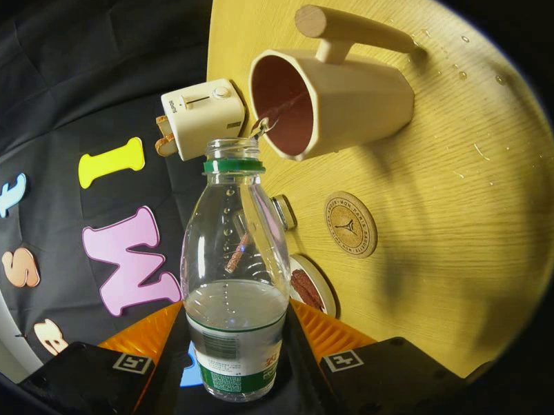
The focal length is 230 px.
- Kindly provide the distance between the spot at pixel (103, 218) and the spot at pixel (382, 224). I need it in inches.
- Around 30.4 in.
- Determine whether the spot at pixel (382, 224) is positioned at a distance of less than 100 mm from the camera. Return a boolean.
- False
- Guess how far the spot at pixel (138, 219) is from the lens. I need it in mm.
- Around 610 mm.
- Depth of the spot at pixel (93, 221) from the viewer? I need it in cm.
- Around 57.8 cm.
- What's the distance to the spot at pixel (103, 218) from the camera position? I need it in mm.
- Around 589 mm.
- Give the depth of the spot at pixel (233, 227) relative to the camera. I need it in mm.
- Around 103 mm.
